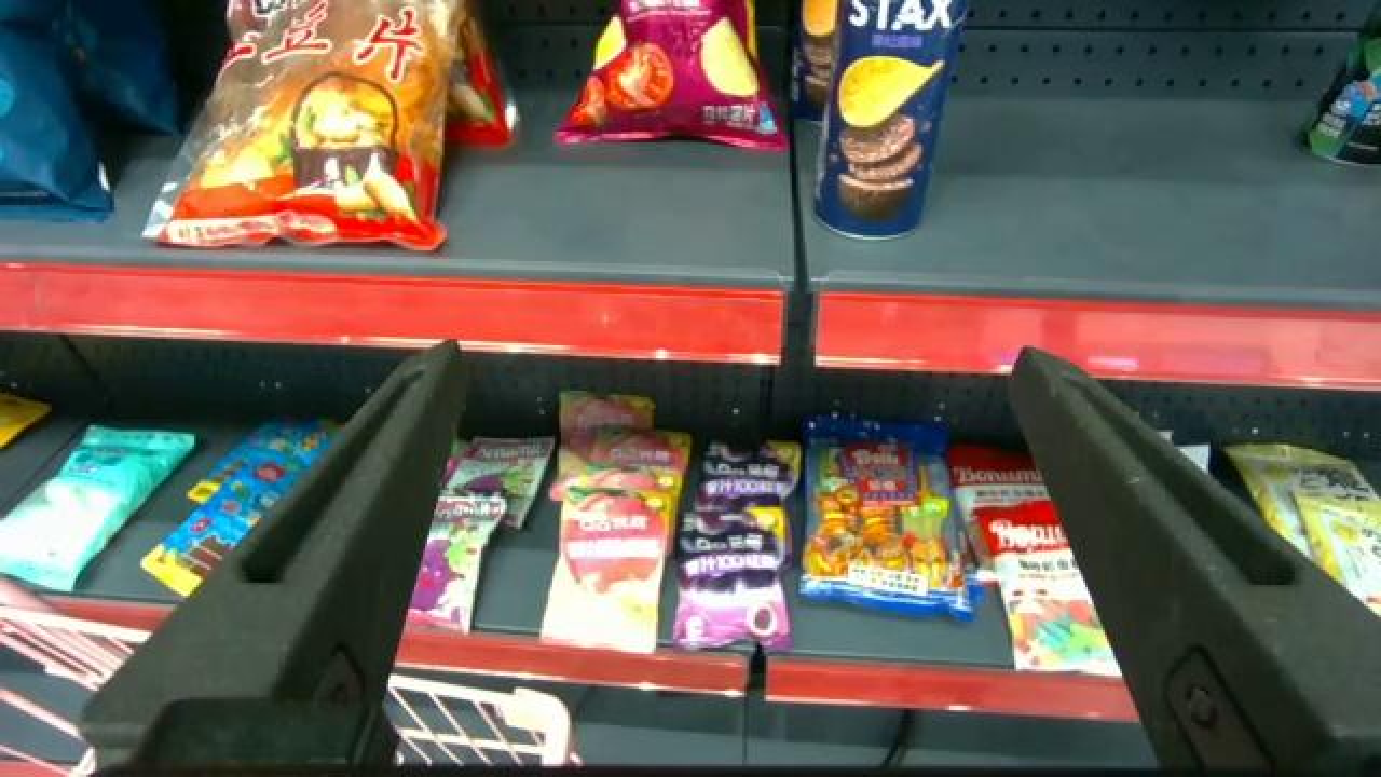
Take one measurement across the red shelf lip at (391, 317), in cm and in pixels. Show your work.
Physical size ≈ 4.0 cm
Edges: (390, 345), (393, 276)
Apparent size = √((393 - 390)² + (345 - 276)²) = 69 px
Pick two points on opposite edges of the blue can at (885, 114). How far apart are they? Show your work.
Physical size ≈ 6.1 cm
Edges: (827, 106), (940, 123)
Apparent size = √((940 - 827)² + (123 - 106)²) = 114 px
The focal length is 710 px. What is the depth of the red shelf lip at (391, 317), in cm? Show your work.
Distance from the camera = focal length · physical size / apparent size = 710 · 4.0 / 69 = 41.2 cm
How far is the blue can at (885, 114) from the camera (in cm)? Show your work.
Distance from the camera = focal length · physical size / apparent size = 710 · 6.1 / 114 = 38.0 cm
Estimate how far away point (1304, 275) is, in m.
0.38
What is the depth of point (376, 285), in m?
0.40
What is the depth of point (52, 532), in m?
0.80
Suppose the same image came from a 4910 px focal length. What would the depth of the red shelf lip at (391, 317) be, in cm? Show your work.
Distance from the camera = focal length · physical size / apparent size = 4910 · 4.0 / 69 = 284.6 cm
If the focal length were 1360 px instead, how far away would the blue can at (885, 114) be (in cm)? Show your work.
Distance from the camera = focal length · physical size / apparent size = 1360 · 6.1 / 114 = 72.8 cm
